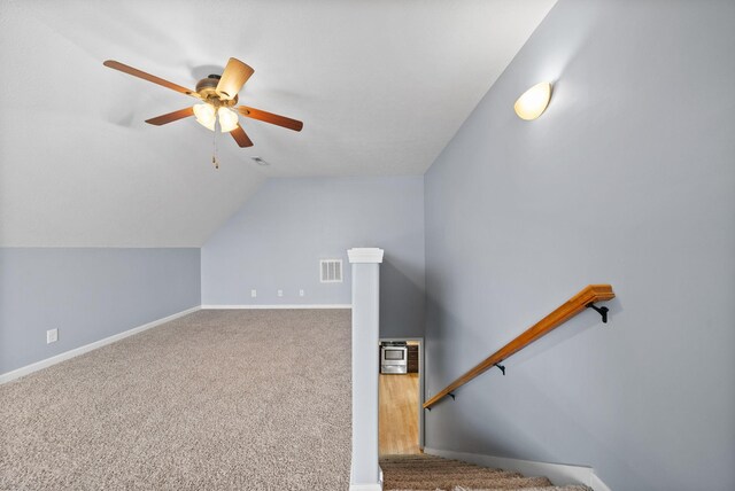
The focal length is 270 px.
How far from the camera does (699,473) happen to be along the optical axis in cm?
79

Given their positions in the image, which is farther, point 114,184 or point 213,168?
point 213,168

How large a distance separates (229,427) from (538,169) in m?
2.30

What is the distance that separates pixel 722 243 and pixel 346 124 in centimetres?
250

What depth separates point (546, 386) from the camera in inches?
56.6

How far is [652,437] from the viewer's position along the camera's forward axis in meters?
0.91

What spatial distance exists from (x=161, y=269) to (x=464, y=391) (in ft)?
13.3

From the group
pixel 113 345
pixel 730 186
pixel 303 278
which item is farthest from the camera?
pixel 303 278

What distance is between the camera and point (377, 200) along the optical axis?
4.45 metres

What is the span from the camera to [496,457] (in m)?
1.88

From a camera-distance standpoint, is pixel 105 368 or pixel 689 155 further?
pixel 105 368

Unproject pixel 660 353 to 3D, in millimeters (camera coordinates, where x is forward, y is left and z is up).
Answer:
(876, -964, -357)

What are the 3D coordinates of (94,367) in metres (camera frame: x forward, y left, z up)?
(2.30, 2.36, -1.06)

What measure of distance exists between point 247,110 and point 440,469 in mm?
3068

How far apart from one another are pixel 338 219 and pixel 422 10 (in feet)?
10.7

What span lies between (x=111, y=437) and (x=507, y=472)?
2.30 m

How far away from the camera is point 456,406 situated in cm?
271

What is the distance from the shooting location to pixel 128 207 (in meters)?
2.68

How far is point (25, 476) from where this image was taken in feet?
4.04

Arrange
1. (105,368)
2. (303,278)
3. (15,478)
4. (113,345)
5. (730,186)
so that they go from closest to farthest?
(730,186) < (15,478) < (105,368) < (113,345) < (303,278)

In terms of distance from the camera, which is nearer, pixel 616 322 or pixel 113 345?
pixel 616 322

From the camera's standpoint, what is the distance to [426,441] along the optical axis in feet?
12.6

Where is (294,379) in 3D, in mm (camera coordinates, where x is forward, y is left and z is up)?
(2064, 565, -1036)
